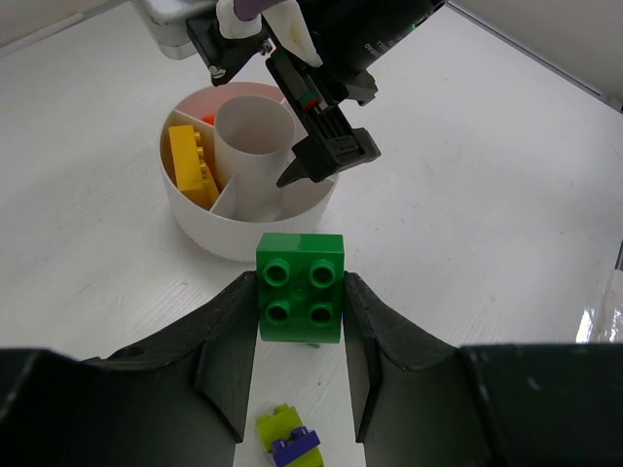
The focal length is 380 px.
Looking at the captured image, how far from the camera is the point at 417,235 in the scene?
0.416 m

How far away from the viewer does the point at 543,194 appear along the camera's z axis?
48.7cm

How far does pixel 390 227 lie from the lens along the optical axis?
415 millimetres

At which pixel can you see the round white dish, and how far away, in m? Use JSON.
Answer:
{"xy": [243, 241], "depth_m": 0.294}

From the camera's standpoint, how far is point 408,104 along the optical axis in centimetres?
51.4

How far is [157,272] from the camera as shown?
33.9 cm

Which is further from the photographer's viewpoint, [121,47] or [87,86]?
[121,47]

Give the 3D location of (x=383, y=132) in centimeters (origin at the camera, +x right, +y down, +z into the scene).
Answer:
(8.7, -13.4, 47.9)

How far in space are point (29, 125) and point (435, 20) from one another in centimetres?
60.2

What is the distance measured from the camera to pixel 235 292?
0.119 metres

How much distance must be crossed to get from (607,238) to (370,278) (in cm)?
33.0

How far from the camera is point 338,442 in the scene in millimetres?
306

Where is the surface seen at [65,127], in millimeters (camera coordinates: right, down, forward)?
(-258, -115, 390)

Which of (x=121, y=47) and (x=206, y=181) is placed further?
(x=121, y=47)

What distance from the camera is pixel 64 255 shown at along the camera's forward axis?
330 mm

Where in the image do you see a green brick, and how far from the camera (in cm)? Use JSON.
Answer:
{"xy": [300, 292], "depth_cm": 13.9}

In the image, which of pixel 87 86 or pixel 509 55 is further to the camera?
pixel 509 55

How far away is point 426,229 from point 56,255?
1.191 feet

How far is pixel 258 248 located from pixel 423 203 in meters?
0.337
